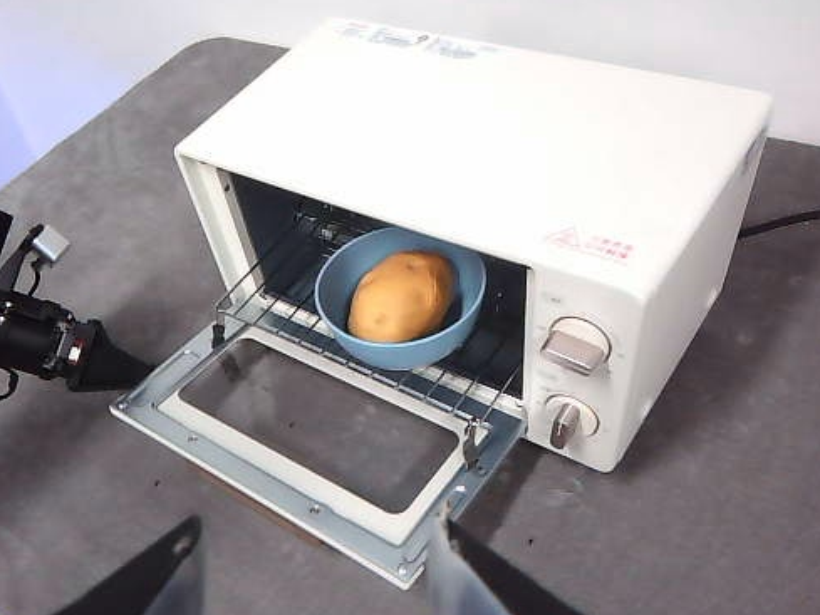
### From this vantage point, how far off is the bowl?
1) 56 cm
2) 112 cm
1

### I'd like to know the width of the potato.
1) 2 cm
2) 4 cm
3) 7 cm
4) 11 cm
3

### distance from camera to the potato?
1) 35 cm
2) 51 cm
2

